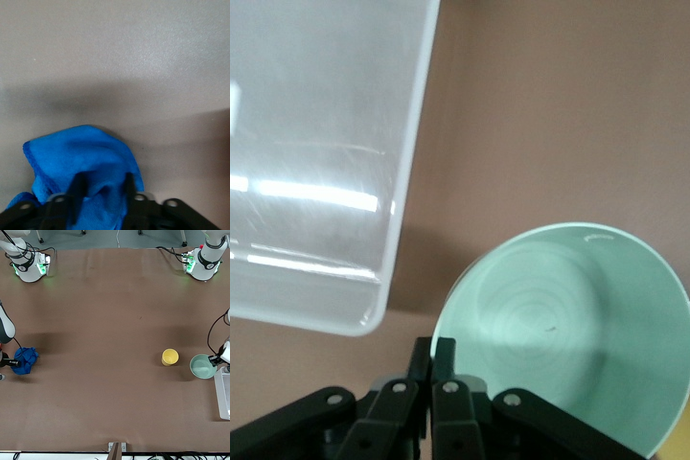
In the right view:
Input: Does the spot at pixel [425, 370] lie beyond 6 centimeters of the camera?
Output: Yes
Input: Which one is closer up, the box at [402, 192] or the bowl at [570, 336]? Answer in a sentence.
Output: Checking the box at [402, 192] against the bowl at [570, 336], the one with less depth is the bowl.
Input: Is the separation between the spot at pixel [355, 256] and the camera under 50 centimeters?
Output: Yes
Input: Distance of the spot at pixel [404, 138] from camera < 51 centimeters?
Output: Yes
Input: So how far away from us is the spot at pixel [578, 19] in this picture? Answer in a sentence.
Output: The spot at pixel [578, 19] sits 28.4 centimeters from the camera.
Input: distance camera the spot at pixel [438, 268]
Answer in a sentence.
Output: Measured from the camera, the spot at pixel [438, 268] is 27.7 centimeters away.
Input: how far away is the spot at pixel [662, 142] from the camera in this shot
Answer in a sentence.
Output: The spot at pixel [662, 142] appears at a camera distance of 28.8 centimeters.
